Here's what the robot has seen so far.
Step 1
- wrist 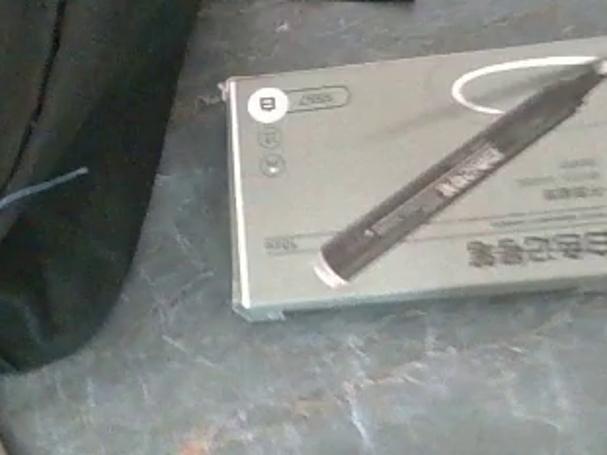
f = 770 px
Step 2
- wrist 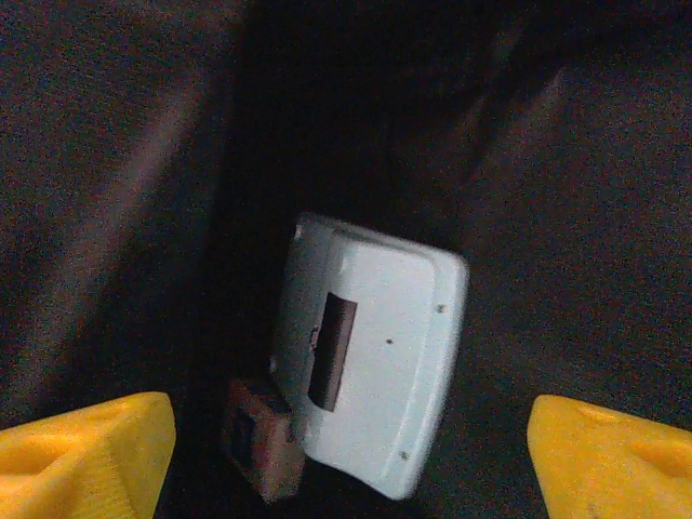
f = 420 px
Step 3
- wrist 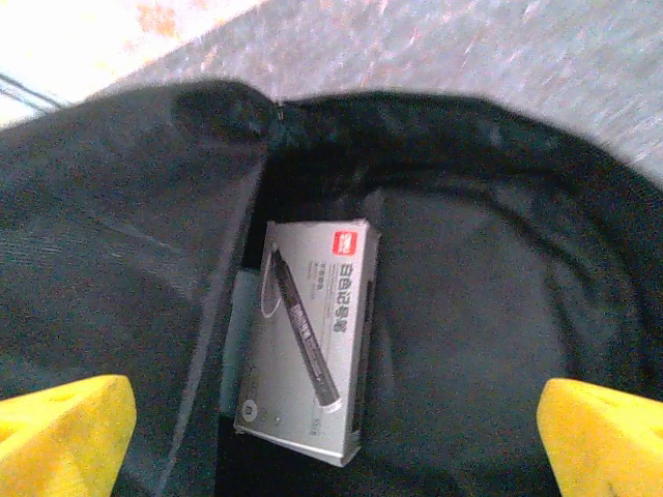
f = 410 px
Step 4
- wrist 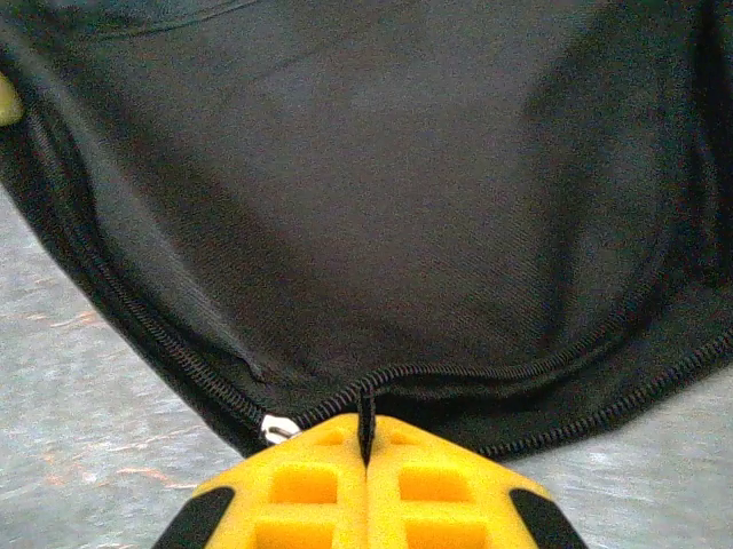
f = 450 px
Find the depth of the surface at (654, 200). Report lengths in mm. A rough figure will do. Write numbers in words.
one hundred eighty-eight millimetres
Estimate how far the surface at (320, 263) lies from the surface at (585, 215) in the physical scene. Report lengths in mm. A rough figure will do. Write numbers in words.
one hundred seventeen millimetres
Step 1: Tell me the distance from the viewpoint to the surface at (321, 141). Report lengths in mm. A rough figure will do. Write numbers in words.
two hundred sixty-four millimetres
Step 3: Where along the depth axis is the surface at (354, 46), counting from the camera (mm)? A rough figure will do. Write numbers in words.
three hundred ninety-eight millimetres
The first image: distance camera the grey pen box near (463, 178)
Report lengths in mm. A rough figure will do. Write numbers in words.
two hundred fifty-seven millimetres
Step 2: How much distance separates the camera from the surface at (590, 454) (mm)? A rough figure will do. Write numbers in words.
seventy-one millimetres
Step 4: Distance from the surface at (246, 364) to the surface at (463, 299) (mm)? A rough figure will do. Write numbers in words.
ninety-five millimetres
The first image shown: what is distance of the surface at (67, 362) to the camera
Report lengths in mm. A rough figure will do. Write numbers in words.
two hundred eighty millimetres
